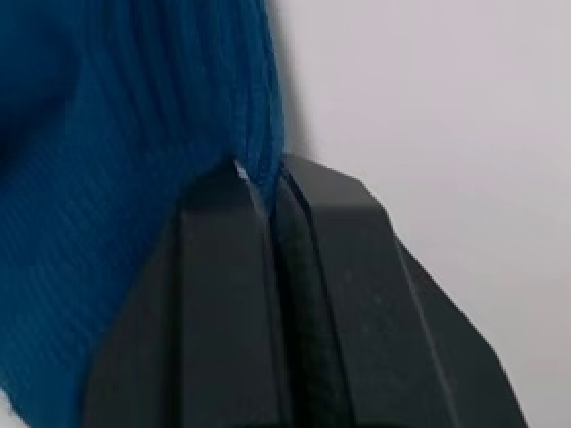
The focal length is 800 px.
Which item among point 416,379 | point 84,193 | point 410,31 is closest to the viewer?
point 416,379

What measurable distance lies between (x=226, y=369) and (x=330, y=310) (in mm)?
10

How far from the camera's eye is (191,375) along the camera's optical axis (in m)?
0.06

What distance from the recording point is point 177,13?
115 mm

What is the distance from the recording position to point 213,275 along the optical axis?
0.231ft

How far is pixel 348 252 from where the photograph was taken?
2.88 inches

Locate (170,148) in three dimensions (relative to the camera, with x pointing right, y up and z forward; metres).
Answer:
(-0.016, 0.009, 0.107)

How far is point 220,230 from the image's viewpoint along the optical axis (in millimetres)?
75

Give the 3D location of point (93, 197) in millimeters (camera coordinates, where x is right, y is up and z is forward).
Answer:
(-26, 2, 107)

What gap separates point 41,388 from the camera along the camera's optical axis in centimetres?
10.8

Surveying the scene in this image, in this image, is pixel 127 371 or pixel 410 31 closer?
pixel 127 371

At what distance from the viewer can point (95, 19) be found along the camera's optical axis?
0.377 feet

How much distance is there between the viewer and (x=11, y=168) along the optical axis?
0.12 metres

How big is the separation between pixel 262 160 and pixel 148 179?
0.052 feet

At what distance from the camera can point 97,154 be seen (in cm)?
10.9

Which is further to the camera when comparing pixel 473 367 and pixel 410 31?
pixel 410 31

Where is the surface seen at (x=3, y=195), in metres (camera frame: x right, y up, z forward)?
(-0.041, 0.002, 0.114)

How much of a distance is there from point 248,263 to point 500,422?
0.077ft

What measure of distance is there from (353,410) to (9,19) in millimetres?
86

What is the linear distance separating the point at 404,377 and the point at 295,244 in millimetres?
17

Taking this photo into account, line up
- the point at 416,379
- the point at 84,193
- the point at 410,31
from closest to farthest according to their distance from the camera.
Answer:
the point at 416,379, the point at 84,193, the point at 410,31

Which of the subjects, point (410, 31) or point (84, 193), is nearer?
point (84, 193)

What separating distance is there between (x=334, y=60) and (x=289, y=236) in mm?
57
